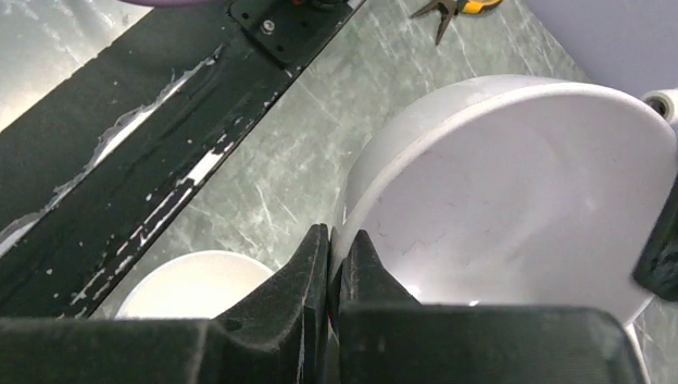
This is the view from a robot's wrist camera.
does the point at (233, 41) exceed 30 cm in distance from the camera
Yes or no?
Yes.

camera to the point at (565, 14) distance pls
64.0 cm.

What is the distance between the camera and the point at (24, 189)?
31.5 cm.

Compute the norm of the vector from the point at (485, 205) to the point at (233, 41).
31.1 cm.

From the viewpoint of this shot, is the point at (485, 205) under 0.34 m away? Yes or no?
Yes.

